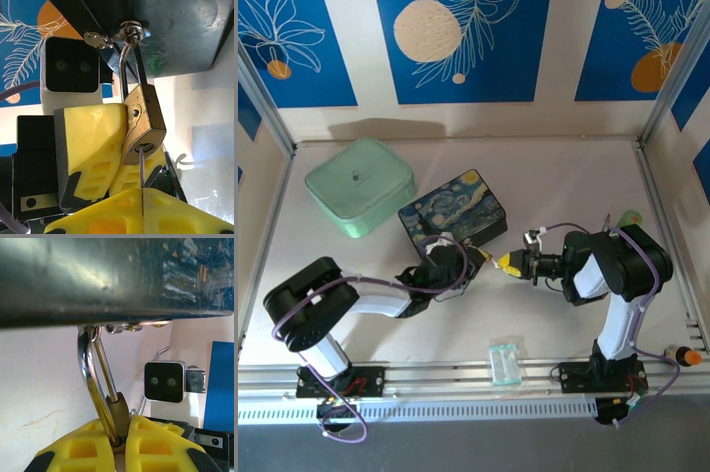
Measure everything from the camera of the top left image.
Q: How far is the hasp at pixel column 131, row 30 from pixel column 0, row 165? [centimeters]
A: 16.8 centimetres.
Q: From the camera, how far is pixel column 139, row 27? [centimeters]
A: 13.8 centimetres.
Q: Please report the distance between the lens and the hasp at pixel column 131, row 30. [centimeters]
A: 13.9 centimetres.
